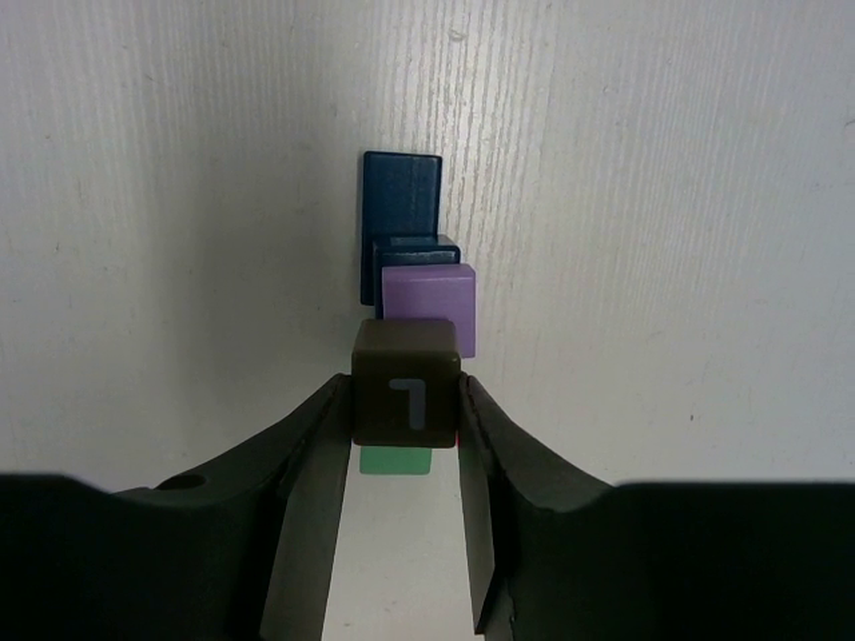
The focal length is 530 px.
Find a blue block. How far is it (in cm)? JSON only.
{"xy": [398, 180], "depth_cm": 19.8}
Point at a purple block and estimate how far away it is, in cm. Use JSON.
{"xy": [417, 290], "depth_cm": 16.6}
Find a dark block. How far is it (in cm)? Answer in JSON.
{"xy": [405, 359], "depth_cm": 14.1}
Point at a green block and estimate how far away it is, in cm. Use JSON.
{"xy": [405, 461], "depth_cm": 21.8}
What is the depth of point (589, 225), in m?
0.225
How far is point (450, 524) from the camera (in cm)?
26.7
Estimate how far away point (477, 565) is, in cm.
9.6
